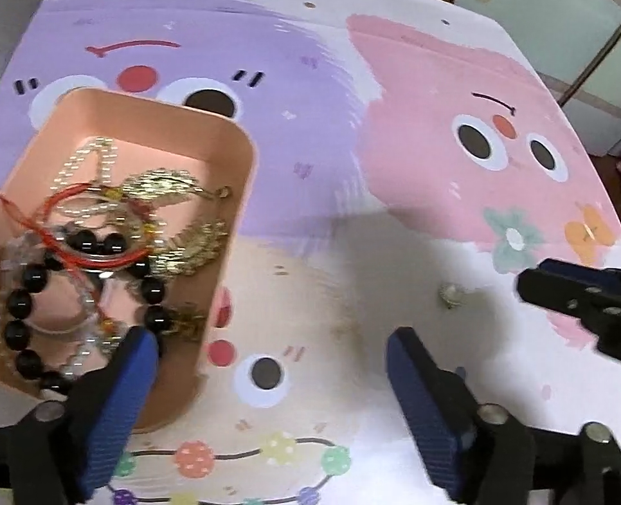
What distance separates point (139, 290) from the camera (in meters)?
0.191

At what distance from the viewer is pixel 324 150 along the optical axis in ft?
0.940

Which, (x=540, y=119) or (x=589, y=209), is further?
(x=540, y=119)

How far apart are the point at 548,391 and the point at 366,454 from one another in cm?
16.2

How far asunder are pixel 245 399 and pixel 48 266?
122 millimetres

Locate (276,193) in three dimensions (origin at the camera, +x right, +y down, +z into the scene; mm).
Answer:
(-22, -38, 258)

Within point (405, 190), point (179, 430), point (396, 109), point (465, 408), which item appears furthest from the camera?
point (396, 109)

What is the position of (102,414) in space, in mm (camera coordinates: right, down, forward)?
(-43, 35, 70)

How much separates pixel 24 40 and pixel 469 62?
49.6cm

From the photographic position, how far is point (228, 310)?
8.53 inches

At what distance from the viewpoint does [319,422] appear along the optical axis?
0.204 m

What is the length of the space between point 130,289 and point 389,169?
0.204m

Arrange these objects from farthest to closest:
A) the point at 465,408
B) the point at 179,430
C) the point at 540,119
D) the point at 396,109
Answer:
1. the point at 540,119
2. the point at 396,109
3. the point at 179,430
4. the point at 465,408

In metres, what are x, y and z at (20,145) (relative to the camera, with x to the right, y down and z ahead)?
(-0.203, -0.075, 0.217)

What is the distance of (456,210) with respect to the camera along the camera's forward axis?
11.83 inches

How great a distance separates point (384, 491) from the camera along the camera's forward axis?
19.6 centimetres

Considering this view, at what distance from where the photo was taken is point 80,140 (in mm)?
225

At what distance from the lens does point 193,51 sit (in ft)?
0.978

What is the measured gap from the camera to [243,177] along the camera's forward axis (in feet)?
0.732

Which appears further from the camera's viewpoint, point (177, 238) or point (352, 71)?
point (352, 71)

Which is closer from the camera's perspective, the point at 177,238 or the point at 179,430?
the point at 179,430

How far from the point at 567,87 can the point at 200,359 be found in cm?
169.6

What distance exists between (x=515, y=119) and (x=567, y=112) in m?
1.424
